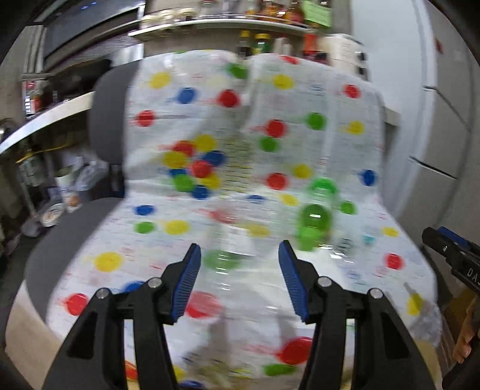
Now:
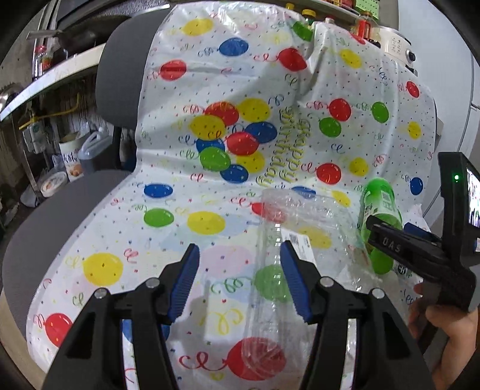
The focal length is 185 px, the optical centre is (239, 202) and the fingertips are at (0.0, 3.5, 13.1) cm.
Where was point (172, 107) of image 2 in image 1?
[148, 147]
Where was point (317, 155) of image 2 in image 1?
[264, 168]
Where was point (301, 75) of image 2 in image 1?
[237, 109]
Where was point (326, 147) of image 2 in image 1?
[270, 160]
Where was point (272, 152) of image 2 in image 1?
[225, 172]
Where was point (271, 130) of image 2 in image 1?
[221, 155]
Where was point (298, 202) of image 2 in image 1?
[247, 208]
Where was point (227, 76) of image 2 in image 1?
[184, 119]
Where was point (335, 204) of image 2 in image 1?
[282, 205]
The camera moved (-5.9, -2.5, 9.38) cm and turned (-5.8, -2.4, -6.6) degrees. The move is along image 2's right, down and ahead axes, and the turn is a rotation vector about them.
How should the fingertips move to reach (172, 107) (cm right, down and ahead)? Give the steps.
Same point in image 1: (148, 147)
Lens distortion: too large to triangulate
Depth by eye ≈ 25.9 cm
Right of the camera ≈ -10.9 cm
Down from the camera ≈ -15.5 cm
From the fingertips = (right, down, depth) - fingertips = (-10.9, -15.5, 25.9) - (0.0, 3.5, 13.1) = (-10.9, -19.0, 12.8) cm
If I closed now, would that point be between the fingertips? no
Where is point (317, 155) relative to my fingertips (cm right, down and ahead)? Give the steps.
Same point in image 1: (264, 168)
Lens distortion: too large to triangulate
Depth by eye ≈ 30.7 cm
Right of the camera ≈ 14.2 cm
Down from the camera ≈ -8.5 cm
From the fingertips = (right, down, depth) - fingertips = (14.2, -8.5, 30.7) - (0.0, 3.5, 13.1) = (14.2, -12.0, 17.6) cm
If I closed now, would that point be between the fingertips? no
